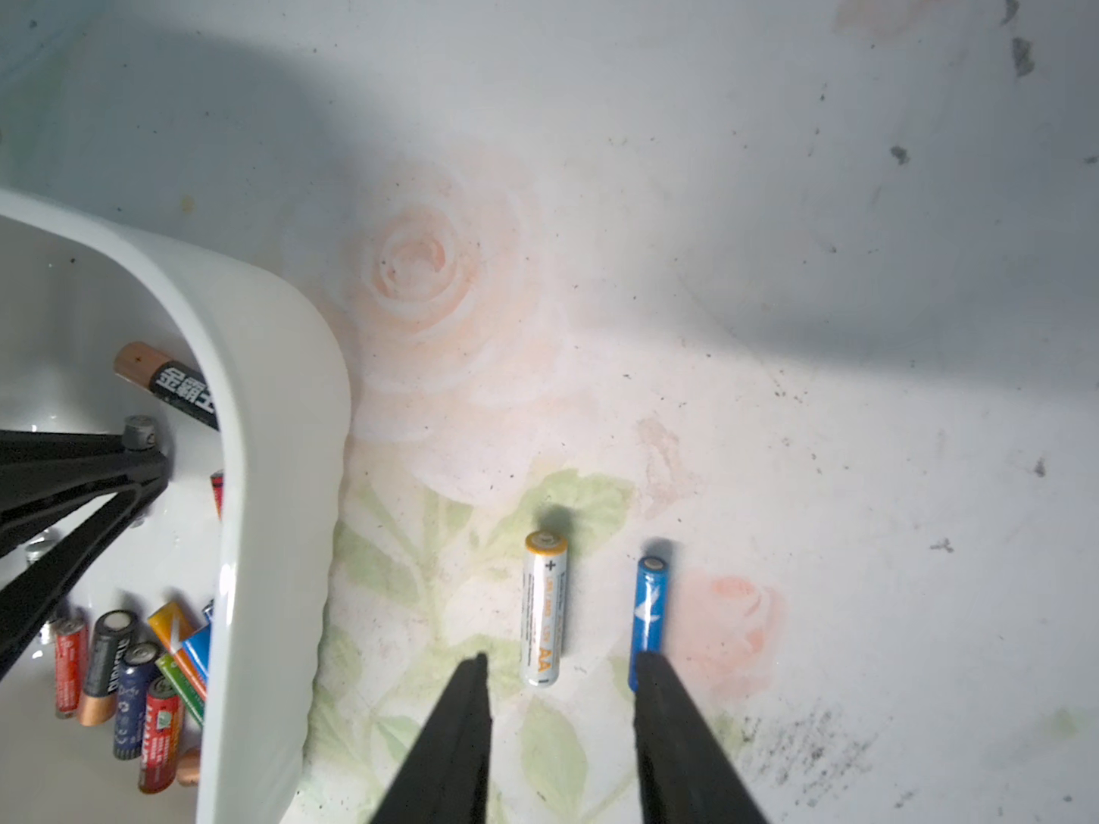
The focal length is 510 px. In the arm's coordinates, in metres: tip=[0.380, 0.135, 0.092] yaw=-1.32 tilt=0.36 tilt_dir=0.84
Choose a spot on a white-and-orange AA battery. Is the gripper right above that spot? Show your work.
White-and-orange AA battery: at (544, 569)
Spot straight below the gripper: (597, 502)
Gap right in the image ~ -0.016 m
Gap up in the image ~ -0.019 m
Image right, in the arm's axes = (cos(yaw), sin(yaw)) = (cos(-1.32), sin(-1.32)) = (0.248, -0.969)
Image up, in the arm's axes = (-sin(yaw), cos(yaw)) = (0.969, 0.248)
Move = gap right * image right + gap up * image up = -0.016 * (0.248, -0.969) + (-0.019) * (0.969, 0.248) = (-0.022, 0.011) m
Target = tip + move = (0.380, 0.135) + (-0.022, 0.011) = (0.358, 0.146) m
Length of the move = sqrt((-0.022)**2 + 0.011**2) = 0.025 m
Lined up (within 0.02 m)? 0.025 >= 0.02, so no
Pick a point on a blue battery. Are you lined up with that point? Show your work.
Blue battery: at (141, 658)
Spot straight below the gripper: (597, 502)
Gap right in the image ~ -0.193 m
Gap up in the image ~ -0.080 m
Image right, in the arm's axes = (cos(yaw), sin(yaw)) = (cos(-1.32), sin(-1.32)) = (0.248, -0.969)
Image up, in the arm's axes = (-sin(yaw), cos(yaw)) = (0.969, 0.248)
Move = gap right * image right + gap up * image up = -0.193 * (0.248, -0.969) + (-0.080) * (0.969, 0.248) = (-0.125, 0.167) m
Target = tip + move = (0.380, 0.135) + (-0.125, 0.167) = (0.255, 0.302) m
Length of the move = sqrt((-0.125)**2 + 0.167**2) = 0.209 m
Lined up (within 0.02 m)? 0.209 >= 0.02, so no
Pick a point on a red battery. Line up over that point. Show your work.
Red battery: at (70, 632)
Spot straight below the gripper: (597, 502)
Gap right in the image ~ -0.231 m
Gap up in the image ~ -0.074 m
Image right, in the arm's axes = (cos(yaw), sin(yaw)) = (cos(-1.32), sin(-1.32)) = (0.248, -0.969)
Image up, in the arm's axes = (-sin(yaw), cos(yaw)) = (0.969, 0.248)
Move = gap right * image right + gap up * image up = -0.231 * (0.248, -0.969) + (-0.074) * (0.969, 0.248) = (-0.129, 0.205) m
Target = tip + move = (0.380, 0.135) + (-0.129, 0.205) = (0.251, 0.340) m
Length of the move = sqrt((-0.129)**2 + 0.205**2) = 0.242 m
Lined up before moving (within 0.02 m)? 0.242 >= 0.02, so no
